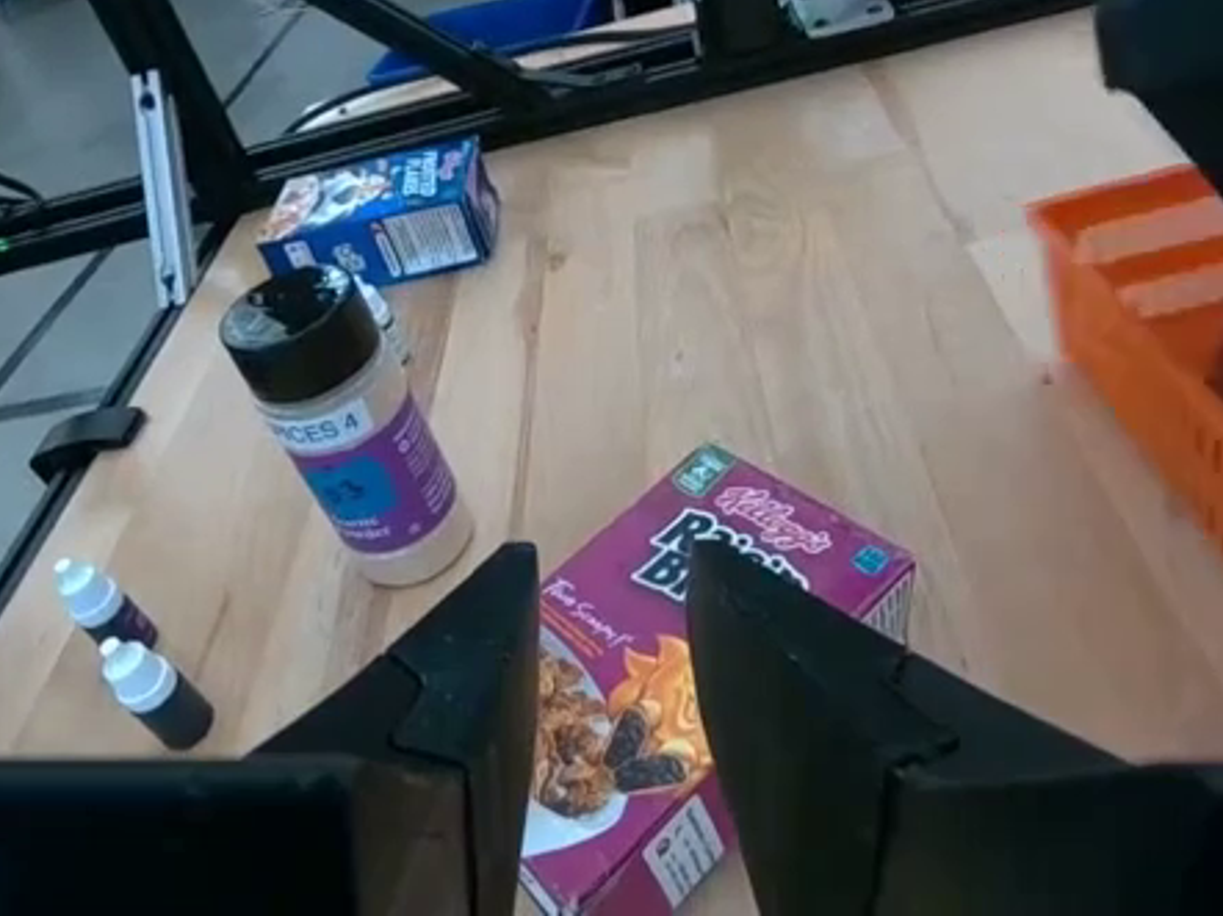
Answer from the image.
The black-lidded spice jar — how long is it? Report lengths in inches. 5 inches
Please compare the purple cereal box and the black-lidded spice jar and say which is nearer to the camera. the purple cereal box
The black-lidded spice jar at (347, 419) to the purple cereal box at (623, 601), how far? Report lengths in inches. 4 inches
